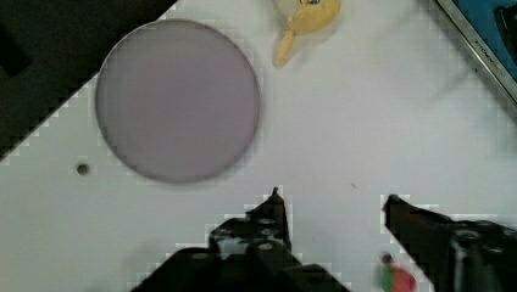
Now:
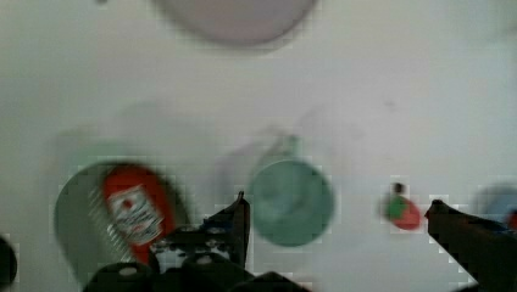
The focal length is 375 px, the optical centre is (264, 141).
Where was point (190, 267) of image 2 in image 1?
on the gripper
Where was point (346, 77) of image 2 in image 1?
out of view
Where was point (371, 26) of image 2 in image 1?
out of view
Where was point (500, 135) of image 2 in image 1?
out of view
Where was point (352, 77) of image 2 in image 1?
out of view
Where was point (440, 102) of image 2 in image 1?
out of view
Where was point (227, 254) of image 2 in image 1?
on the gripper
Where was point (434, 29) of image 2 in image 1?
out of view
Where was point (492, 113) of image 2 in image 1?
out of view
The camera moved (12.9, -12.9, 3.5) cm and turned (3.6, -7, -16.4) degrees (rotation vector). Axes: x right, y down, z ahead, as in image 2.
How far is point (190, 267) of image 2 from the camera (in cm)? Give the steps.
Match in image 1: it moves with the camera, so can't triangulate
Estimated depth: about 9.9 cm
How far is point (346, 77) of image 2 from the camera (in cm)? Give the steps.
Match in image 1: out of view, so can't triangulate
Estimated depth: about 53.5 cm
